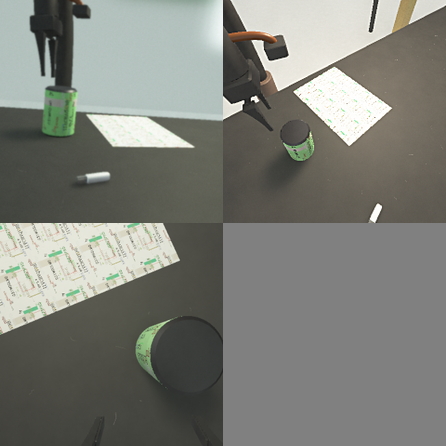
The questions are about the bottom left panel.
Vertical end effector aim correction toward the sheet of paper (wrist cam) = up
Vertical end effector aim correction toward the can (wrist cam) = up
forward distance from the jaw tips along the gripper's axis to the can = 1.1 inches
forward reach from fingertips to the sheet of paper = 5.4 inches
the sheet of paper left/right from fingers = 5.0 inches left
